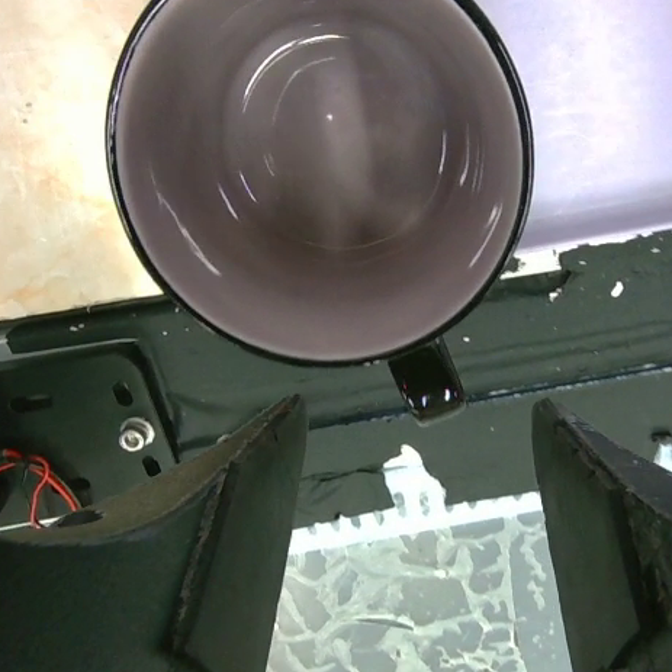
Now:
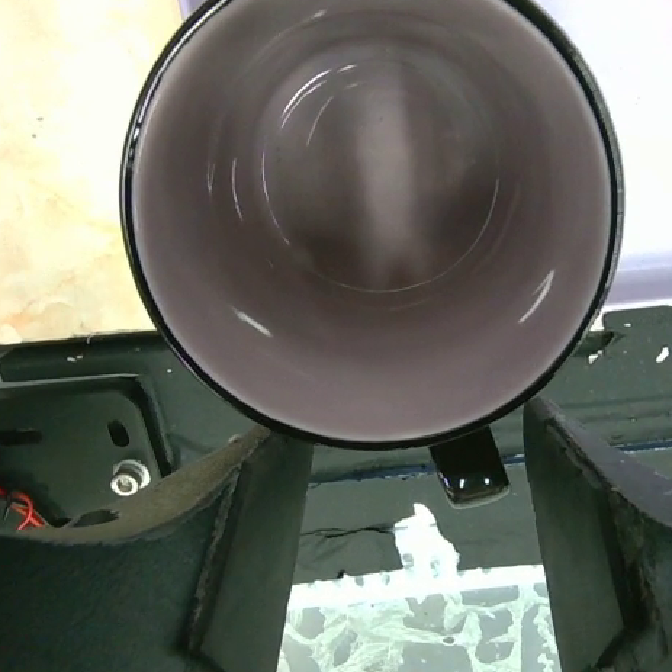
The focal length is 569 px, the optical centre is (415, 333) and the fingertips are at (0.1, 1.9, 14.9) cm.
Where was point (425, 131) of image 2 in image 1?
[378, 96]
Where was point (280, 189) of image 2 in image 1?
[251, 159]
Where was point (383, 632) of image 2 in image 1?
[382, 569]
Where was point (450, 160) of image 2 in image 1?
[401, 120]
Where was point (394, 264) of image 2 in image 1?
[360, 222]
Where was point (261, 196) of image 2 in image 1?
[235, 166]
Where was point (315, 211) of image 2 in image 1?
[285, 178]
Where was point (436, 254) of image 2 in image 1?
[396, 209]
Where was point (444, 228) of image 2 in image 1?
[401, 184]
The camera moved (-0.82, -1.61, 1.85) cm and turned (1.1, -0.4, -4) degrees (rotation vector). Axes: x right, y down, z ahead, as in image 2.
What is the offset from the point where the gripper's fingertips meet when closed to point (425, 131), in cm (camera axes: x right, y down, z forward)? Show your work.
Same point in image 1: (378, 96)
Lens distortion: small
Without the rotation = (378, 96) rotated by (-1.1, 0.4, 4) degrees = (398, 107)
Disparity in x = 398 - 425 = -27 px
Pixels from centre = 398 - 415 = -17 px
Depth = (focal length * move right - pixels from centre * move ahead) / disparity = (569 * (-0.82) - (-17) * 1.85) / (-27) = (-466.58 - (-31.45)) / (-27) = -435.13 / (-27) = 16.1 cm
Right of the camera = (x - centre x) * depth / focal length = (425 - 415) * 16.1 / 569 = 0.3 cm
Down from the camera = (y - centre y) * depth / focal length = (131 - 333) * 16.1 / 569 = -5.7 cm
Offset = (right, down, depth) - fingertips = (0.3, -5.7, 16.1) - (0.1, 1.9, 14.9) = (0.2, -7.6, 1.2) cm
Between the fingers? no
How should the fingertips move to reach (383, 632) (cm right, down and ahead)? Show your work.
Same point in image 1: (382, 569)
Lens distortion: small
Without the rotation = (382, 569) rotated by (-1.1, 0.4, 4) degrees = (369, 579)
Disparity in y = 579 - 632 = -53 px
Pixels from centre = 579 - 333 = 246 px
Depth = (focal length * move down - pixels from centre * move ahead) / disparity = (569 * (-1.61) - 246 * 1.85) / (-53) = (-916.09 - 455.1) / (-53) = -1371.19 / (-53) = 25.9 cm
Right of the camera ~ -1.4 cm
Down from the camera ~ 13.8 cm
Offset = (right, down, depth) - fingertips = (-1.4, 13.8, 25.9) - (0.1, 1.9, 14.9) = (-1.5, 11.9, 11.0) cm
Between the fingers? no
